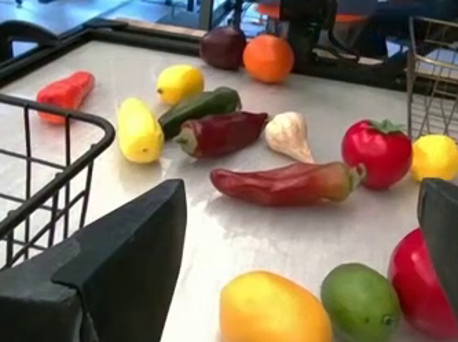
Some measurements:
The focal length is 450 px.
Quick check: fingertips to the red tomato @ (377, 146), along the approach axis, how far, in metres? Approximately 0.297 m
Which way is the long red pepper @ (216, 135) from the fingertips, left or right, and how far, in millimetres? Left 56 mm
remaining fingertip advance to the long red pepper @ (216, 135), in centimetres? Approximately 32.0 cm
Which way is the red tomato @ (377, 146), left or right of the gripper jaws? Right
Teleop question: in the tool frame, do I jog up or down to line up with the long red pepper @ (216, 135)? Down
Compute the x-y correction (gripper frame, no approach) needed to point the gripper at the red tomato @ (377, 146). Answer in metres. Right 0.100 m, down 0.111 m
